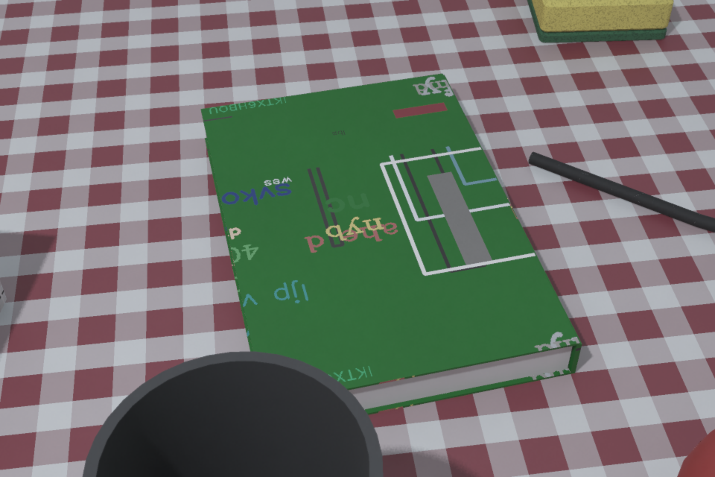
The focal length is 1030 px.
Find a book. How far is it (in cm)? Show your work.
Location: (382, 244)
Edges: (233, 272), (515, 215)
Apparent span = √((515 − 233)² + (272 − 215)²) = 288 px
True span ≈ 11.7 cm
Depth = focal length × true span / apparent span = 1030 × 11.7 / 288 = 41.8 cm
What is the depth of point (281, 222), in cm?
41.8
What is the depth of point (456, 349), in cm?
37.1
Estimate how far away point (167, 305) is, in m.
0.411
